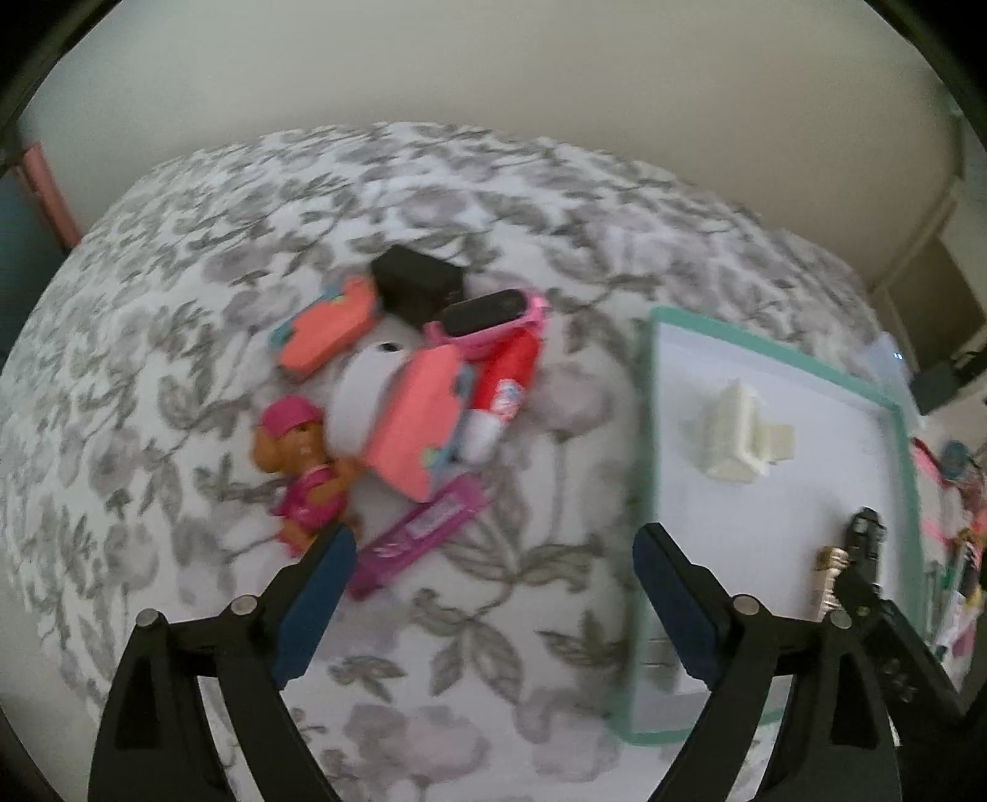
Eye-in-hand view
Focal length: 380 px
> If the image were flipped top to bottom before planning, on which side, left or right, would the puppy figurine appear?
left
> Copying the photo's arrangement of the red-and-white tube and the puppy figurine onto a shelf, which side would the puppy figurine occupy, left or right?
left
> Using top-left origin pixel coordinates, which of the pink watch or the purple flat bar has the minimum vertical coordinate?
the pink watch
